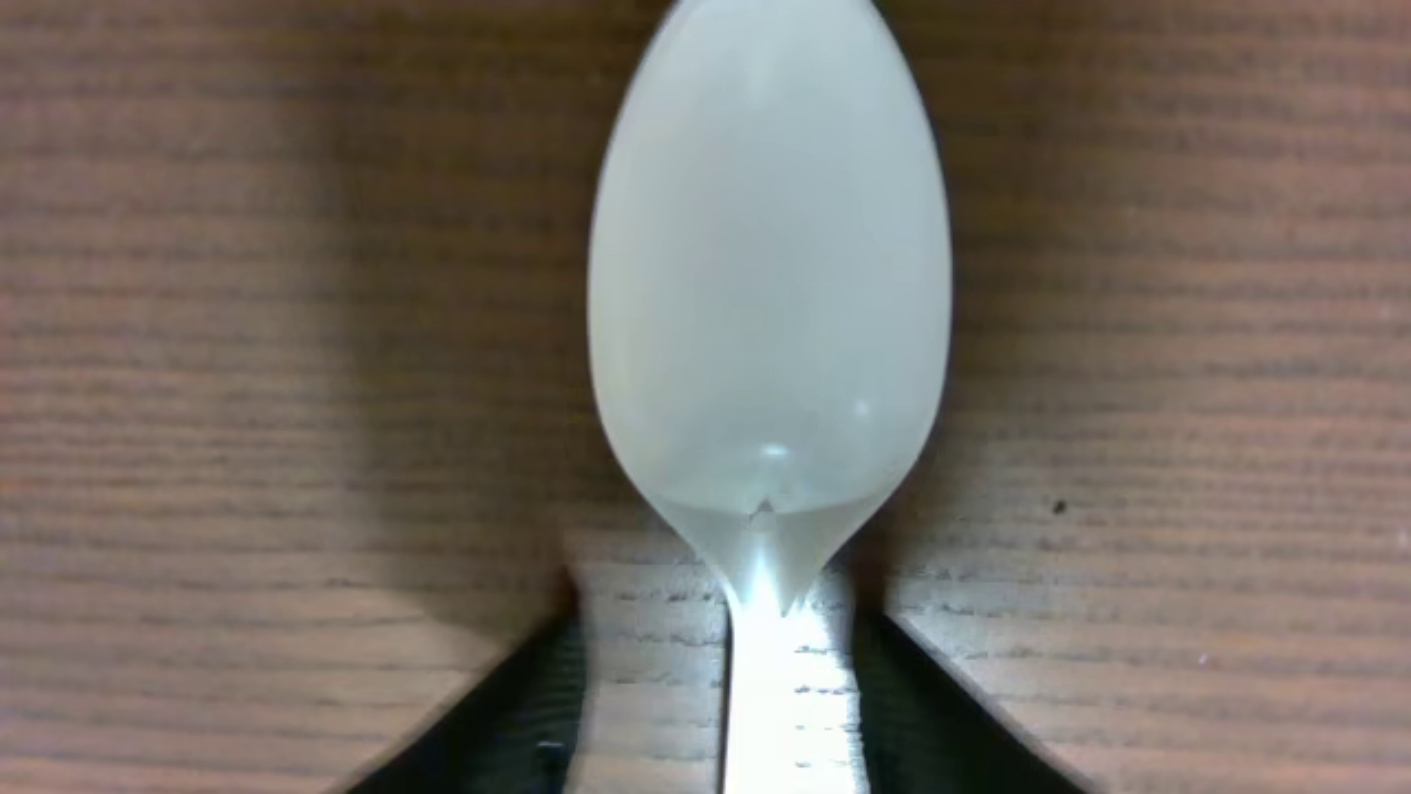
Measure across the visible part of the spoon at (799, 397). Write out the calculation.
Physical size ≈ 3.6 cm
Edges: (598, 397), (938, 397)
Size in pixels = 938 − 598 = 340 px
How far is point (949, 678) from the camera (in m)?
0.07
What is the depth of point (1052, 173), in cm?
7.2
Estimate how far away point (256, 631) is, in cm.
9.5
